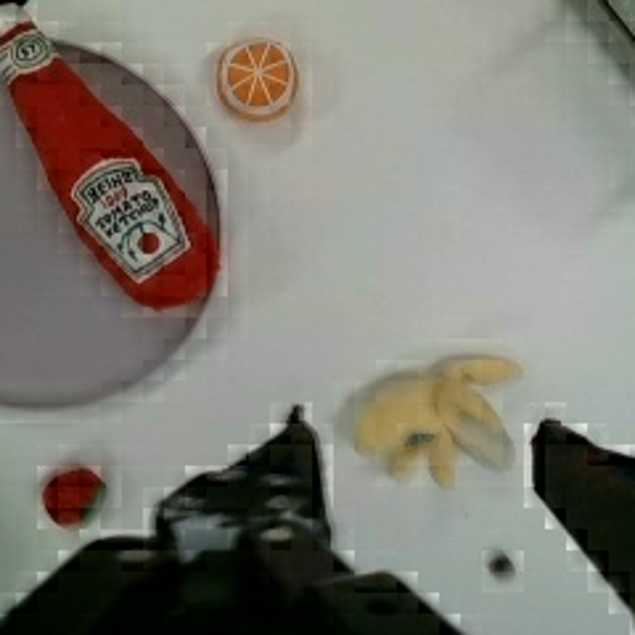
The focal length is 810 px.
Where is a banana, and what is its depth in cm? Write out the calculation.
Location: (432, 414)
Edges: (339, 422), (501, 422)
Apparent size = 501 - 339 = 162 px
True size ~ 11.1 cm
Distance = focal length * true size / apparent size = 810 * 11.1 / 162 = 55.5 cm
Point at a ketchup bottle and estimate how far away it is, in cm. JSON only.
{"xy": [101, 186], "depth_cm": 51.2}
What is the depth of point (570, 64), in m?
0.580
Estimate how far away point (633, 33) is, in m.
0.564
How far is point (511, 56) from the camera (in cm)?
58.0
